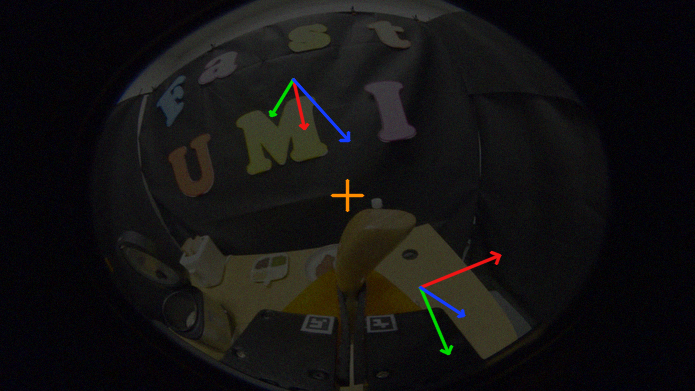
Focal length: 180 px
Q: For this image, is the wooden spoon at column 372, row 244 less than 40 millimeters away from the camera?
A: No.
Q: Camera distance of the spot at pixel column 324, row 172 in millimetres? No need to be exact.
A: Around 697 millimeters.
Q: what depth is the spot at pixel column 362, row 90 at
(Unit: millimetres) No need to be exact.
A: Around 598 millimeters.
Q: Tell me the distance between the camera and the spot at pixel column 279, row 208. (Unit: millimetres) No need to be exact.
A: Around 717 millimeters.
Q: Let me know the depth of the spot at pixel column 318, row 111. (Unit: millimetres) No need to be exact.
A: Around 620 millimeters.
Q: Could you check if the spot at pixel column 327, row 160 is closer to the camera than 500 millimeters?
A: No.
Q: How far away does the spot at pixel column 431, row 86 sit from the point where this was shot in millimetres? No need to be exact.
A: Around 586 millimeters.
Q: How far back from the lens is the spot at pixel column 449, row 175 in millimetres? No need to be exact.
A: Around 735 millimeters.
